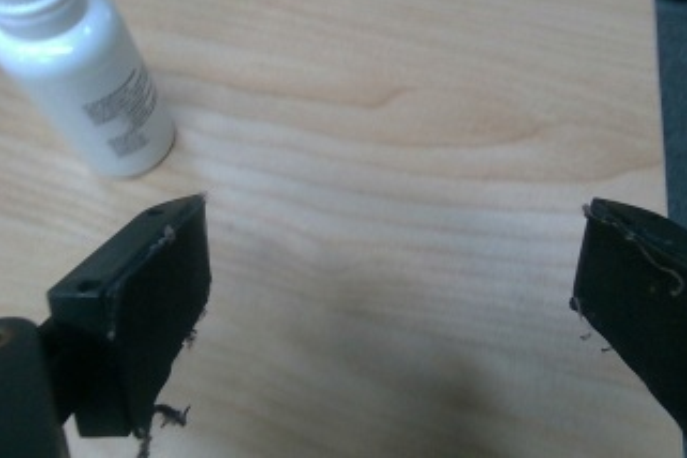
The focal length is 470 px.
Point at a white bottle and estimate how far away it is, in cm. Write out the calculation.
Location: (60, 46)
Edges: (20, 85), (110, 2)
Apparent size = sqrt((110 - 20)^2 + (85 - 2)^2) = 122 px
Actual size ≈ 2.9 cm
Depth = focal length * actual size / apparent size = 470 * 2.9 / 122 = 11.2 cm
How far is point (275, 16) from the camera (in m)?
0.186
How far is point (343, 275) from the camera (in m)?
0.136
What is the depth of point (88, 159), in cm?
14.0
